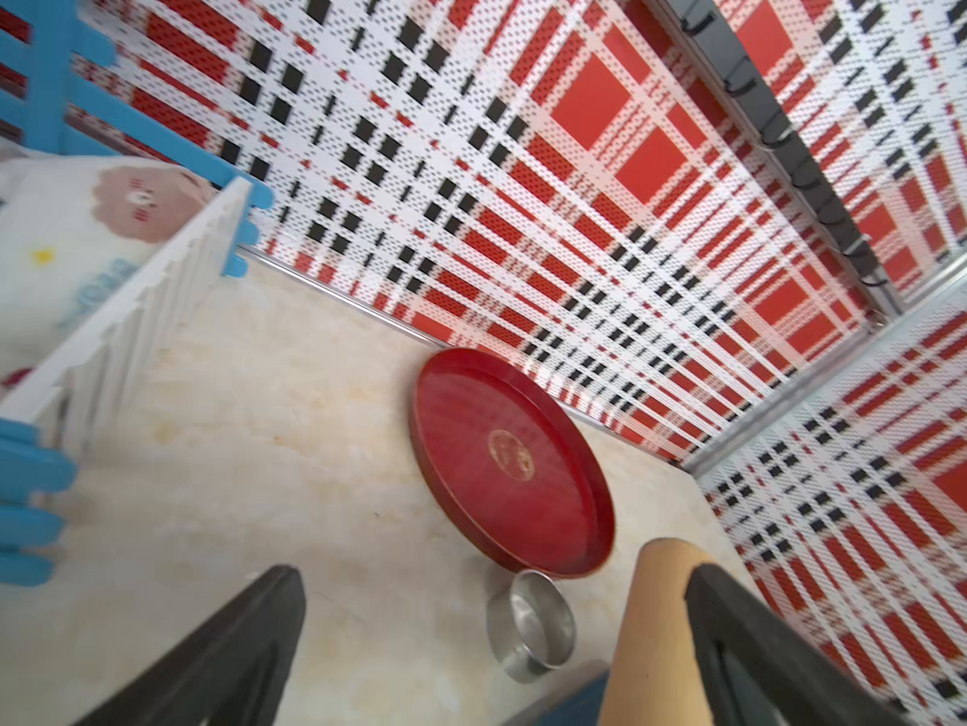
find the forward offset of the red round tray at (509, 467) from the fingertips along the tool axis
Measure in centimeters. Around 31.9 centimeters.
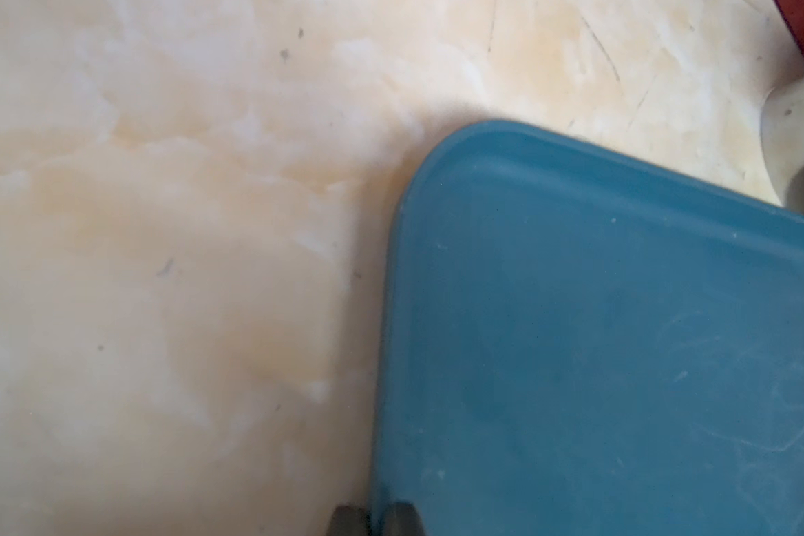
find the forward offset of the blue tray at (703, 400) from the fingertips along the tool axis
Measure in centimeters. Around 4.4 centimeters.
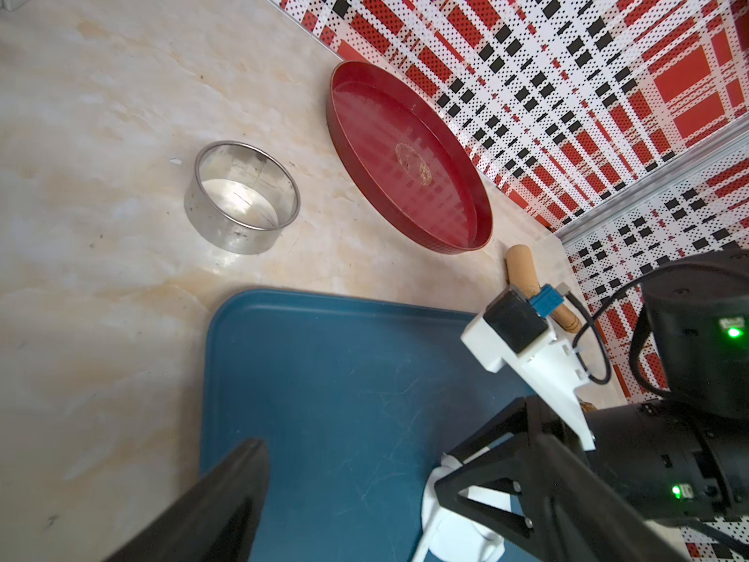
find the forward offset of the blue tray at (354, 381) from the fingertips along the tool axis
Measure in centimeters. Around 11.3 centimeters.
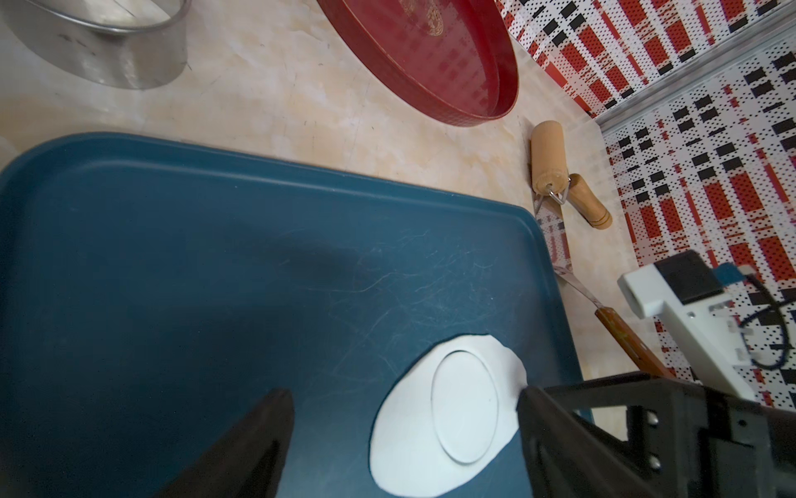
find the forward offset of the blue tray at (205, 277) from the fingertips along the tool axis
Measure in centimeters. Around 4.8 centimeters.
